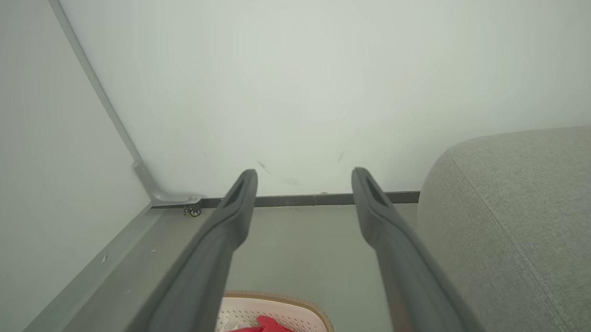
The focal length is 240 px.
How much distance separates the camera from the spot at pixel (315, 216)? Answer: 832 millimetres
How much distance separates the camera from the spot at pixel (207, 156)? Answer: 845 millimetres
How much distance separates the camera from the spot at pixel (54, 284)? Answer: 600 millimetres
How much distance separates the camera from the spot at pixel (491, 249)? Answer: 265 millimetres
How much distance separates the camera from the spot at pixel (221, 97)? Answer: 732 millimetres
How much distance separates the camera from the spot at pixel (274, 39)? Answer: 626 millimetres
